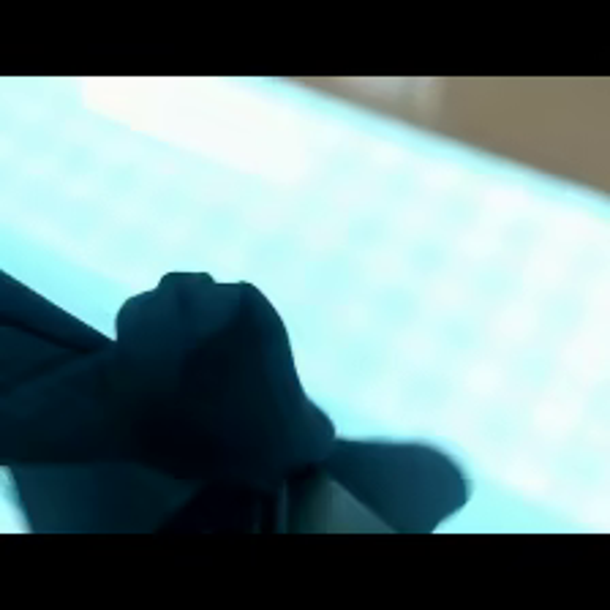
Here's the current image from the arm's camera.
For this image, determine the depth of pixel (309, 496). Answer in a sentence.
I'd estimate 15.0 cm.

Which one's nearer, pixel (409, 426) or pixel (314, 513)? Tell me briefly.
pixel (314, 513)

Depth estimate for pixel (409, 431), please. Tell me briefly.
Estimated at 62.6 cm.

What depth does the camera see pixel (175, 265) at? Tell me briefly.
Looks like 72.1 cm.

Now determine: pixel (191, 262) or pixel (347, 505), which is farther from the camera? Answer in a sentence.
Pixel (191, 262) is further.

